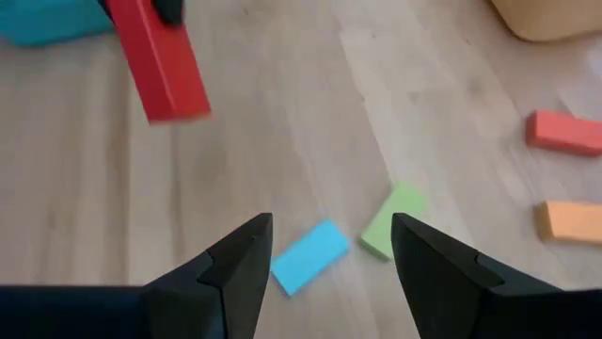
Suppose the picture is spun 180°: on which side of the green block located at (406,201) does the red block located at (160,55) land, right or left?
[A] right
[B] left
[A] right
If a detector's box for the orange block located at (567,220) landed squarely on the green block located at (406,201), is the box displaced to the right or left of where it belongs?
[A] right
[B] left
[B] left
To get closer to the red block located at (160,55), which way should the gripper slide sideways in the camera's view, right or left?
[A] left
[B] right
[A] left
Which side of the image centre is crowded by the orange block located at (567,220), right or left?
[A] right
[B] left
[A] right
